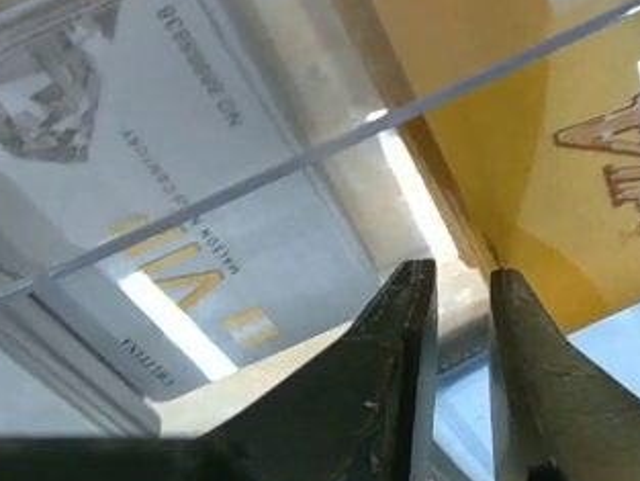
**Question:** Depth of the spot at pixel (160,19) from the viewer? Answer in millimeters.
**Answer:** 136 millimeters.

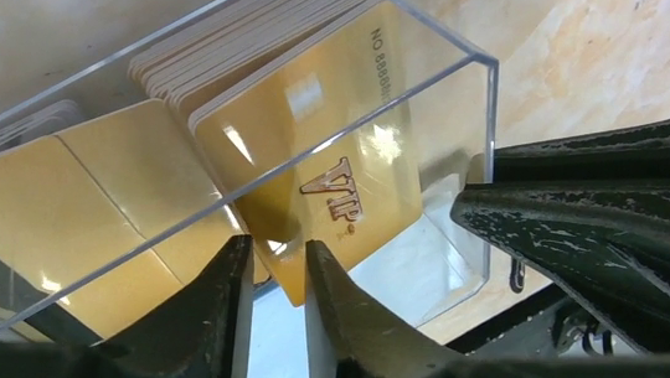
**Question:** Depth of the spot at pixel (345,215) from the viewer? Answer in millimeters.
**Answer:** 157 millimeters.

